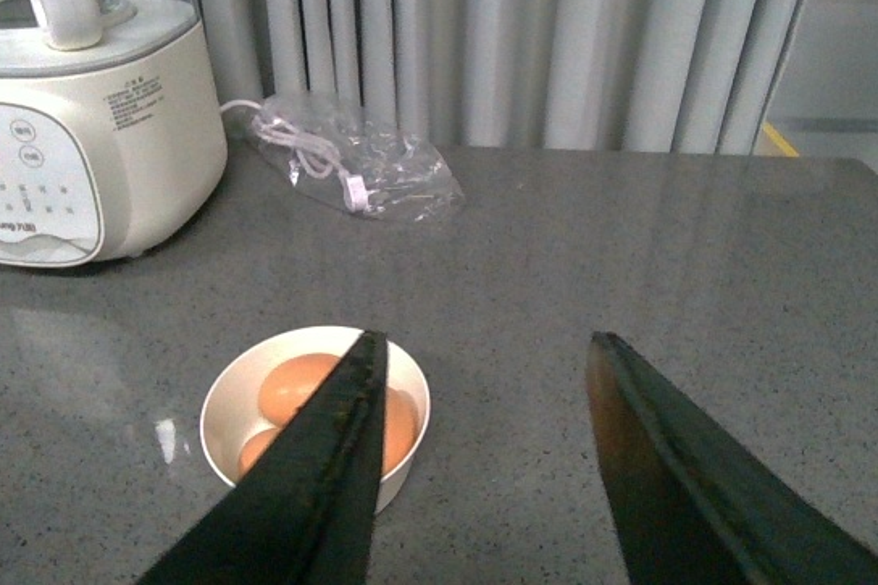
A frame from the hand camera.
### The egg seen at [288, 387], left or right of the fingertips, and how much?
left: 8.5 centimetres

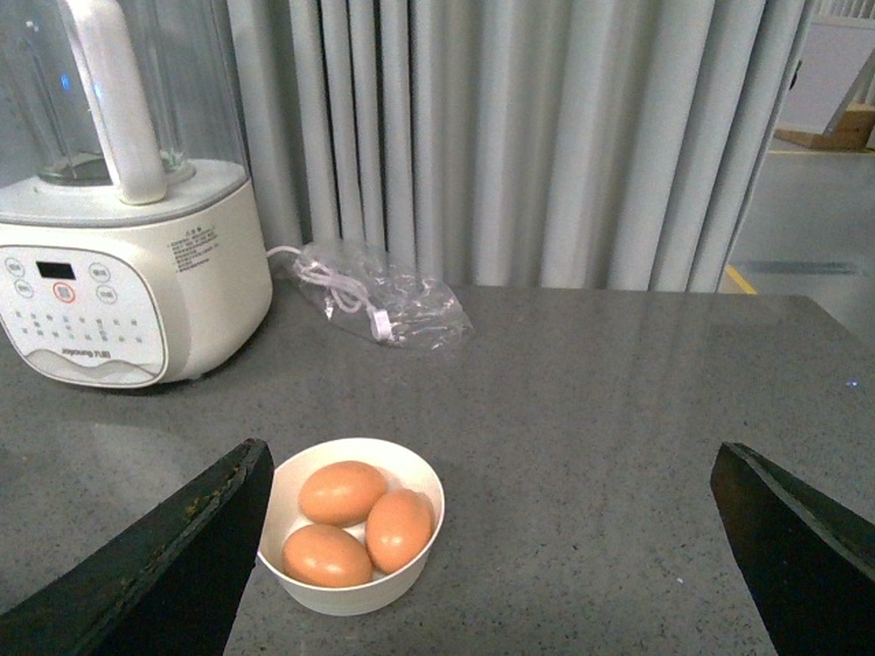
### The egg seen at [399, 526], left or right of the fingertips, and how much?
left: 3.2 centimetres

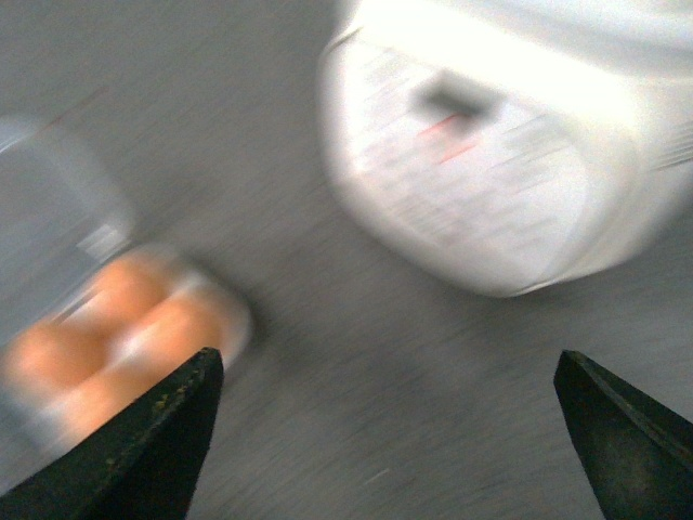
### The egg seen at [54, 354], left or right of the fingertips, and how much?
left: 15.0 centimetres

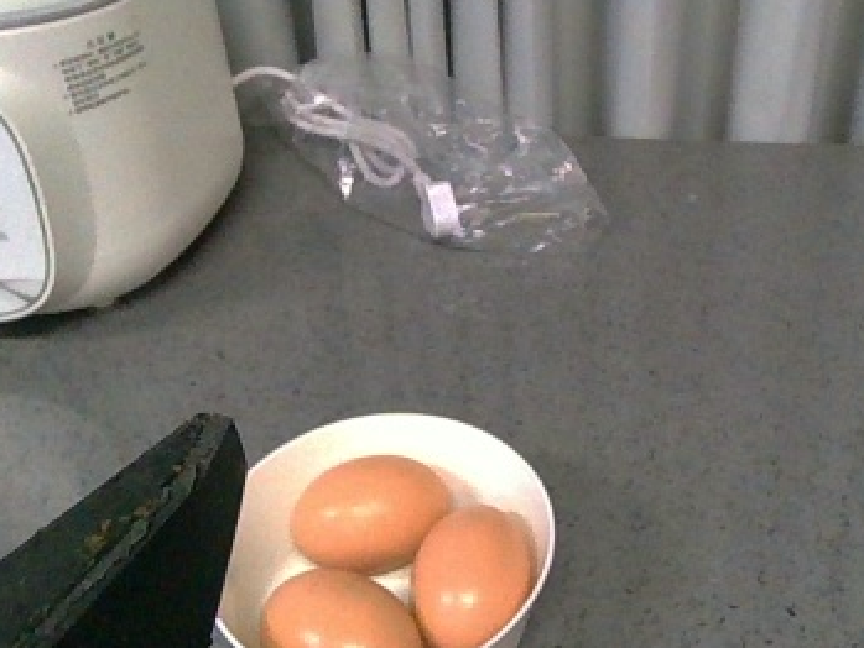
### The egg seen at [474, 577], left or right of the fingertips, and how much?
left: 3.2 centimetres

